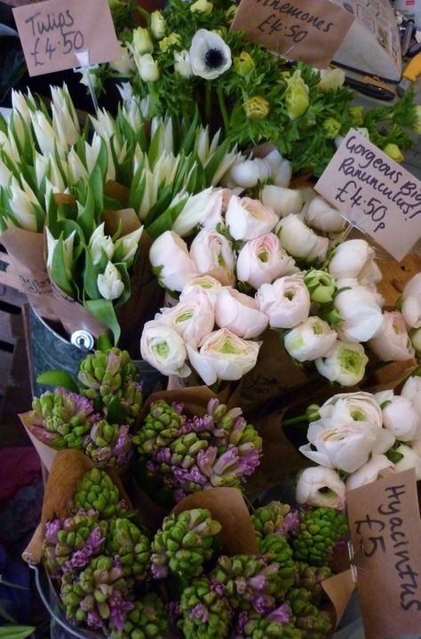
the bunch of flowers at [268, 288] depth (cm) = 93.7
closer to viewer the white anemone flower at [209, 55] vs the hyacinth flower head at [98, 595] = hyacinth flower head
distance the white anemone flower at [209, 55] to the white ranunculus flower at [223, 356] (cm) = 39.3
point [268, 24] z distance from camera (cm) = 110.5
